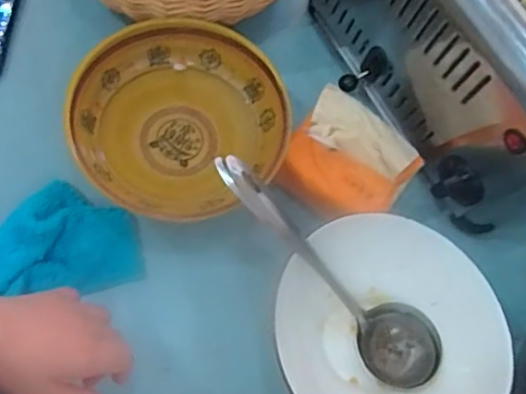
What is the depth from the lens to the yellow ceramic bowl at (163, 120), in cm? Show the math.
Edges: (63, 120), (292, 120)
True size across the line of sight ~ 22.6 cm
Size in pixels = 292 - 63 = 229 px
Focal length ~ 610 px
Depth = focal length * true size / size in pixels = 610 * 22.6 / 229 = 60.2 cm
